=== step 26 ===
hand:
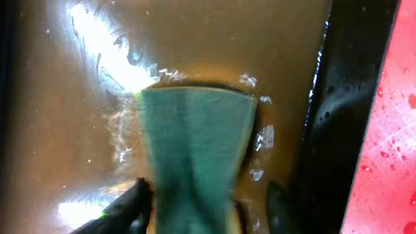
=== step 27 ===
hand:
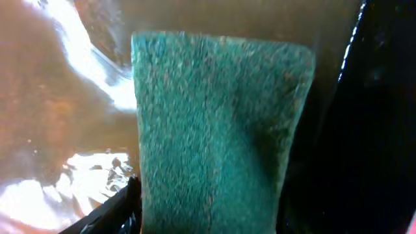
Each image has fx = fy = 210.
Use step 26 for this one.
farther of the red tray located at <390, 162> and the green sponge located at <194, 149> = the red tray
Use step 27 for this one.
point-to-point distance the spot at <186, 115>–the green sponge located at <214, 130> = 1.0 cm
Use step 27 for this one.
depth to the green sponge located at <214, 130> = 7.0 cm
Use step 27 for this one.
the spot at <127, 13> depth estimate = 8.0 cm
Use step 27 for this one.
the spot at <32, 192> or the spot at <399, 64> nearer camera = the spot at <399, 64>
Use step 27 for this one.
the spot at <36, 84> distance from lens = 8.4 cm
